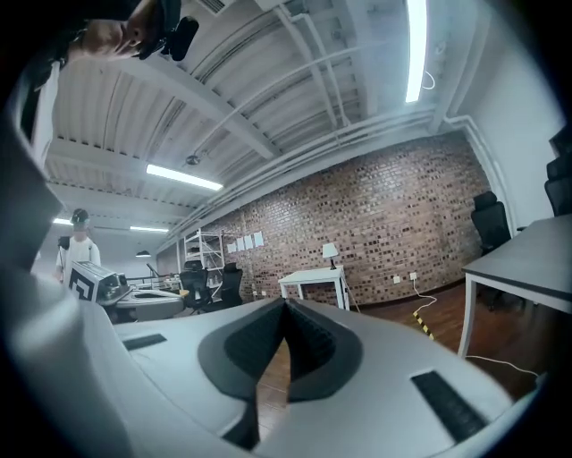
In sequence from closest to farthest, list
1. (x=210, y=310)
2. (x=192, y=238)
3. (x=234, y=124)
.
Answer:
(x=234, y=124), (x=210, y=310), (x=192, y=238)

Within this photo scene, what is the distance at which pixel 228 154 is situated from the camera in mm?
2048

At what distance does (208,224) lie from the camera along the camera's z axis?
11.875 feet

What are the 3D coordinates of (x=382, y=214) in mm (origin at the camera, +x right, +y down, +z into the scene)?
(1382, -208, 1669)

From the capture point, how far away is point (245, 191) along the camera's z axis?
2.901m

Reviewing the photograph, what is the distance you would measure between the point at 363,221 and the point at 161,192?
13.808 feet

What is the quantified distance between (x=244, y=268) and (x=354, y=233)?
2.291 meters

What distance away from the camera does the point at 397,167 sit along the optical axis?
5.118 ft

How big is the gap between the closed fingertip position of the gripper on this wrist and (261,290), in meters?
2.772

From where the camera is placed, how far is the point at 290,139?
6.636ft

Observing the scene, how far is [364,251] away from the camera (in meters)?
1.759

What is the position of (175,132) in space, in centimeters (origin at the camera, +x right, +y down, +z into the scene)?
(-151.7, -133.5, 132.3)

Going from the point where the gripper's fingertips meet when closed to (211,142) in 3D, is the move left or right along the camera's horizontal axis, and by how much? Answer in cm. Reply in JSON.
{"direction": "left", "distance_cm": 112.2}

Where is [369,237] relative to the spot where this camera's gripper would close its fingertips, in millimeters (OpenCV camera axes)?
(1217, 71, 1632)

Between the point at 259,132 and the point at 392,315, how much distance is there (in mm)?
3069

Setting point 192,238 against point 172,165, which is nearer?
point 172,165

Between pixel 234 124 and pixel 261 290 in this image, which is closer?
pixel 234 124

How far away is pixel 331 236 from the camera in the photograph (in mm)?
2011

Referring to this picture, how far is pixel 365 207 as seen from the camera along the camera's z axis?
1.789m

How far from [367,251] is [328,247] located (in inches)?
23.89

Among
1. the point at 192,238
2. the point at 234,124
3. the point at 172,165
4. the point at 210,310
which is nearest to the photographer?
the point at 234,124

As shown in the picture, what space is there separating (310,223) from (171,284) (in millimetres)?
4811

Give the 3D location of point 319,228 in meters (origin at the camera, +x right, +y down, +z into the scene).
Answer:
(0.553, -0.004, 2.109)

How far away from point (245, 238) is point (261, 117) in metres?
2.248

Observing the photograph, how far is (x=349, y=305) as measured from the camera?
5.826 feet

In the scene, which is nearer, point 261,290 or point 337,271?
point 337,271

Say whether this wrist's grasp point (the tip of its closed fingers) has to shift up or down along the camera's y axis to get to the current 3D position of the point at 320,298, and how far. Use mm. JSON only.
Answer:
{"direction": "down", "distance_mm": 1073}
